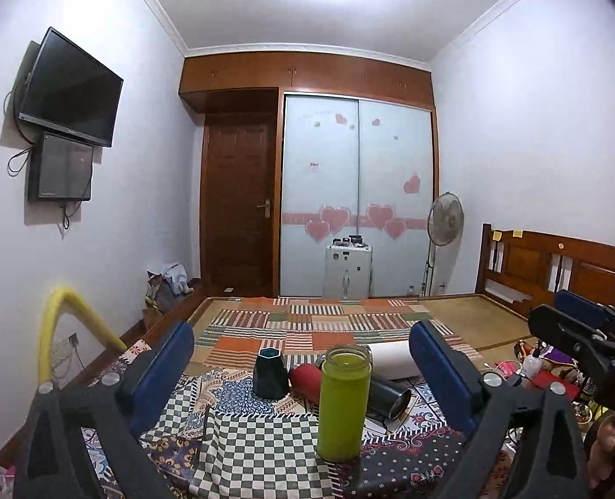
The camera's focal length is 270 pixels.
### distance from camera to the dark faceted cup near (270, 373)? A rough figure will do.
around 0.5 m

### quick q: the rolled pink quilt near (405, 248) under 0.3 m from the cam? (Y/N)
I can't find the rolled pink quilt in this picture.

